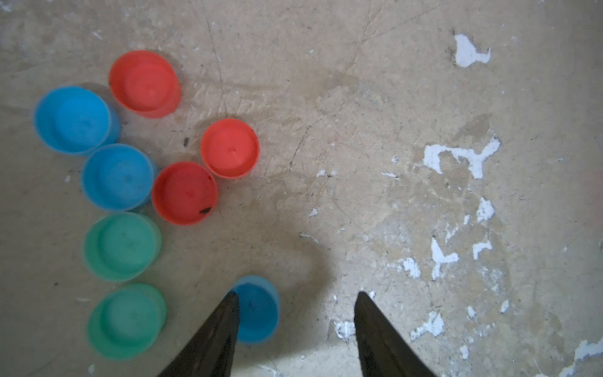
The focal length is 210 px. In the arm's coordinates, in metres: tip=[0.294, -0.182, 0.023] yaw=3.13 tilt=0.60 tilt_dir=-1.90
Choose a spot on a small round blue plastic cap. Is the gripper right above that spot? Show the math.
Small round blue plastic cap: at (254, 289)
Where the gripper would land: (293, 293)
Offset right in the picture ≈ -0.019 m
Offset up in the picture ≈ 0.005 m
Picture right, in the arm's axes = (cos(yaw), sin(yaw)) = (cos(3.13), sin(3.13)) = (-1.000, 0.012)
Picture up, in the arm's axes = (-sin(yaw), cos(yaw)) = (-0.012, -1.000)
Move = offset right × picture right + offset up × picture up = -0.019 × (-1.000, 0.012) + 0.005 × (-0.012, -1.000) = (0.019, -0.005) m
Goal = tip + move = (0.294, -0.182) + (0.019, -0.005) = (0.313, -0.187) m
Length of the move = √(0.019² + (-0.005)²) = 0.01965 m
Lined up (within 0.02 m)? 0.01965 < 0.02, so yes
